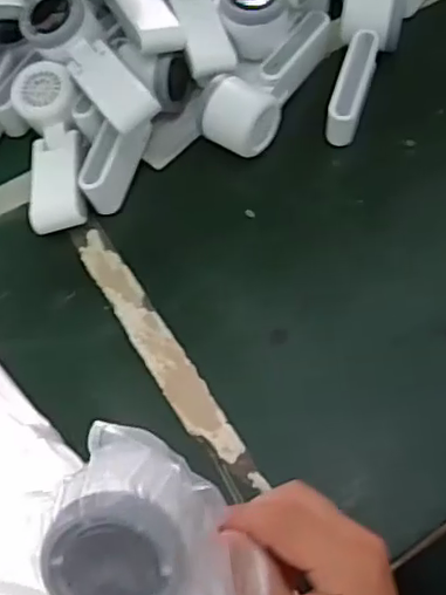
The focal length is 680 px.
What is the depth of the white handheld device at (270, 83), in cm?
61.1
